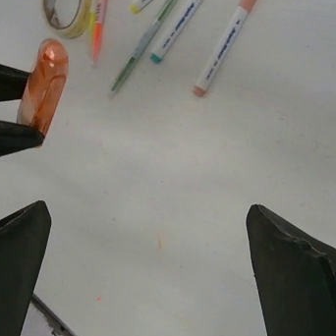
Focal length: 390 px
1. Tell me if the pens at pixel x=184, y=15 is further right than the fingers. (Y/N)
Y
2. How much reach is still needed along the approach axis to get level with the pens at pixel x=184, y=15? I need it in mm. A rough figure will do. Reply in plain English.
The pens at pixel x=184, y=15 are 298 millimeters ahead.
